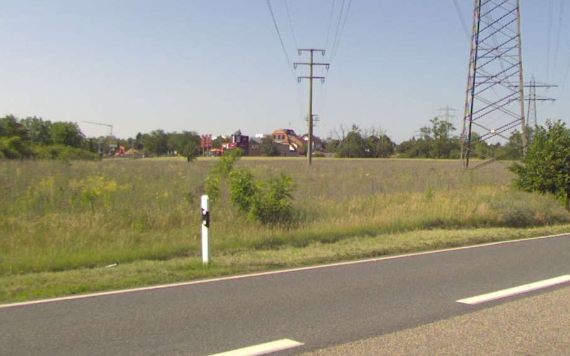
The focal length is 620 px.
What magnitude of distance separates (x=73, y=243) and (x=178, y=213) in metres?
3.49

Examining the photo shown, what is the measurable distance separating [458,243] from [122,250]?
7157 mm

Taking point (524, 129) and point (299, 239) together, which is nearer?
point (299, 239)

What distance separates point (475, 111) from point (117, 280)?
57.3 metres

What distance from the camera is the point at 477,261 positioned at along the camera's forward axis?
10.9m

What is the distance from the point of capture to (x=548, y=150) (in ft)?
89.0

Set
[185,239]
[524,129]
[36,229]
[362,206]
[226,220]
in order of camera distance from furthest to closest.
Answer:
[524,129] > [362,206] > [226,220] > [36,229] > [185,239]

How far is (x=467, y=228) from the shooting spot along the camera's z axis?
57.1ft

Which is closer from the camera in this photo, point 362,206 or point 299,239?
point 299,239

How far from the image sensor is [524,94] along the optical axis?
64523mm

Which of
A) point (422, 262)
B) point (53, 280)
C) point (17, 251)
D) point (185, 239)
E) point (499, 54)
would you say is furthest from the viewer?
point (499, 54)

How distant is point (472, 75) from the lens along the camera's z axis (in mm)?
61608

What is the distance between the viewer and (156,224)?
14.7 meters

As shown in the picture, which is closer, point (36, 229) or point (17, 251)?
point (17, 251)

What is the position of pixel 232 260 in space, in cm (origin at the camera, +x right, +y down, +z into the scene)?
(-89, 137, 1092)

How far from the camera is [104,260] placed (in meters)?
10.6

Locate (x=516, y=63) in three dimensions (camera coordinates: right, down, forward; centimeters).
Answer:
(2280, -1081, 5994)

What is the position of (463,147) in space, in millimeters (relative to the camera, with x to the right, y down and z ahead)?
(17889, -2941, 61574)

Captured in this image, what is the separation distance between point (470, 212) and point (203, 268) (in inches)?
433

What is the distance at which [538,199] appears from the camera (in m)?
23.1

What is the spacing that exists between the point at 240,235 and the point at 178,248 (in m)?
1.53

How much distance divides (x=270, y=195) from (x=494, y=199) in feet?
34.0

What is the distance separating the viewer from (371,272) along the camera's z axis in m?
9.69
